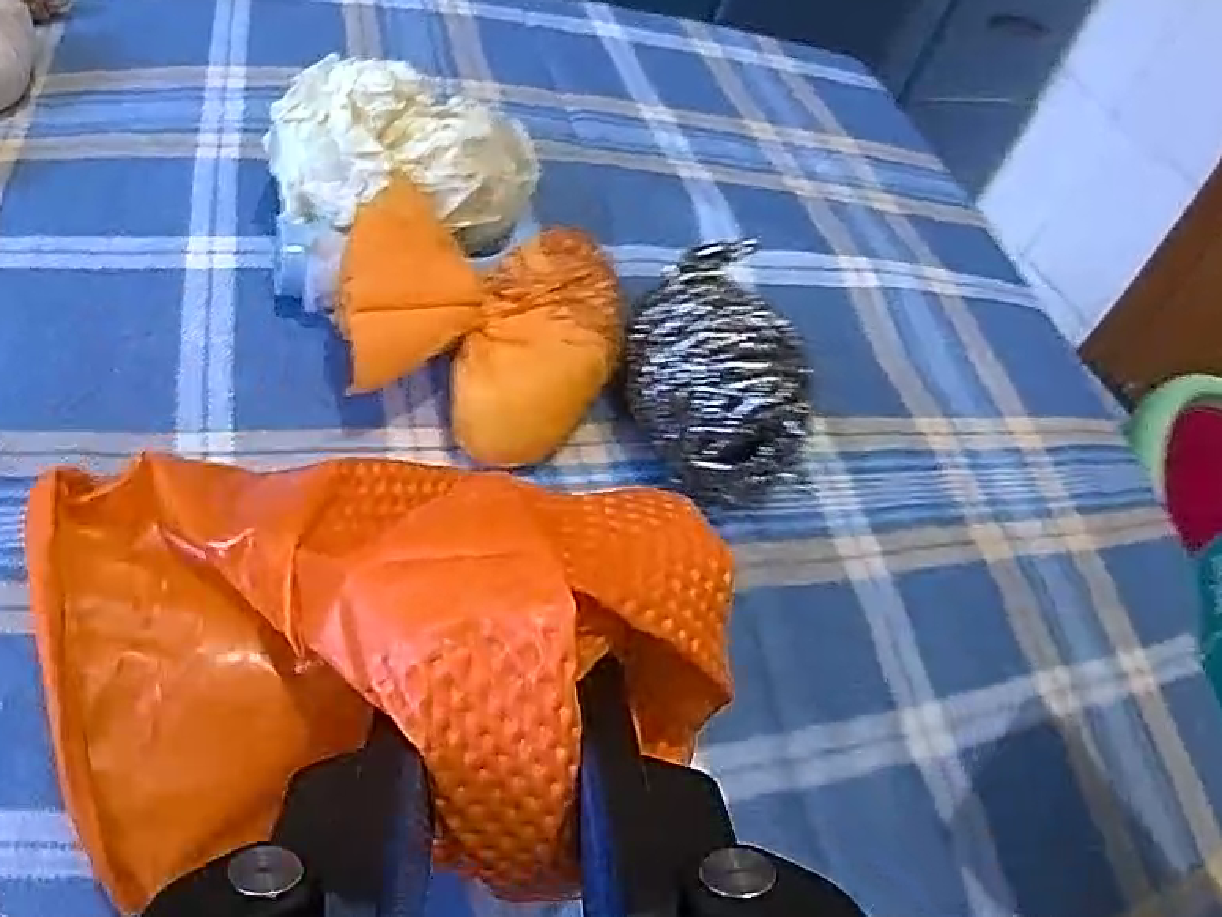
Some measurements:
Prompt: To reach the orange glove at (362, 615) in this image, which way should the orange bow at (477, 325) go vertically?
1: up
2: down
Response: 2

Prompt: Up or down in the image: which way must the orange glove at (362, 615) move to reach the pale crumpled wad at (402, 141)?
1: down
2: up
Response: 2

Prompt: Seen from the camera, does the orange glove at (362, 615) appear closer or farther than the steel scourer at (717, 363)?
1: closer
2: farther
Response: 1

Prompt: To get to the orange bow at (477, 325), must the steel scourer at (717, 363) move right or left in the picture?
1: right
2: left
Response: 2

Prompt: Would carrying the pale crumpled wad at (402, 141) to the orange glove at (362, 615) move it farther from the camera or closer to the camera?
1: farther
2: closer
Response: 2

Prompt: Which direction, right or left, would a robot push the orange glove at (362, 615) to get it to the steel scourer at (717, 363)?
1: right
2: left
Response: 1

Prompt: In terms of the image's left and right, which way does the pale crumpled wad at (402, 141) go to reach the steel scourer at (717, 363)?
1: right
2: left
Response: 1

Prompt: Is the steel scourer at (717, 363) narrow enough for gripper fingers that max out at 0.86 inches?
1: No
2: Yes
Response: 1

